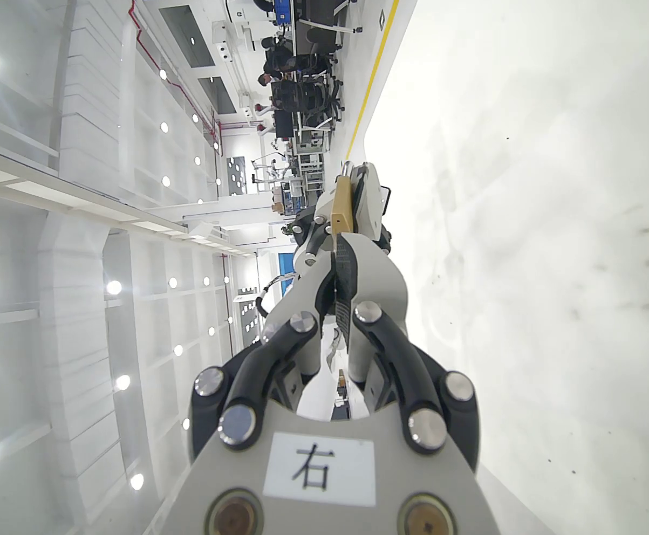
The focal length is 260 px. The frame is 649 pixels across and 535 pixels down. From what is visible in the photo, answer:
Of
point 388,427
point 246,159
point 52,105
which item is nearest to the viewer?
point 388,427

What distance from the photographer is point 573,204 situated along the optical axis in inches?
6.29

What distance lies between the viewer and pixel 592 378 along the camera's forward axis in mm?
167

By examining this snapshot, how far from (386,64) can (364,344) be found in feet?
8.780

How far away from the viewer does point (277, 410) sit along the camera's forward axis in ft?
0.213

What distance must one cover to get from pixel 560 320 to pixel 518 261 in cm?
5.5

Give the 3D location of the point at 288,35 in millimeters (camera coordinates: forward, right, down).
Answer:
(2967, -441, -2930)

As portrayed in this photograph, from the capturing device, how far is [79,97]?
261.9cm

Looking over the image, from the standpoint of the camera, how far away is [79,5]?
8.229 ft

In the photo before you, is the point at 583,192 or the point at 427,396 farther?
the point at 583,192

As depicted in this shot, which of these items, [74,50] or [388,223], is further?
[74,50]

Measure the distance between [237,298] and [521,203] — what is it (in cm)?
675.2

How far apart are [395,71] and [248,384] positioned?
0.475 metres

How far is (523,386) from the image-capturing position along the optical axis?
236 mm

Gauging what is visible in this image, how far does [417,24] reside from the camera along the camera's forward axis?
29.3 cm

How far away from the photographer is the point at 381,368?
0.080m

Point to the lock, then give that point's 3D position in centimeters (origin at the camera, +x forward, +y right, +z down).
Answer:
[343, 204], at (15.7, 1.2, -3.9)

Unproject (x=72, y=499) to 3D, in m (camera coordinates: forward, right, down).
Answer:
(2.508, -2.734, 2.550)
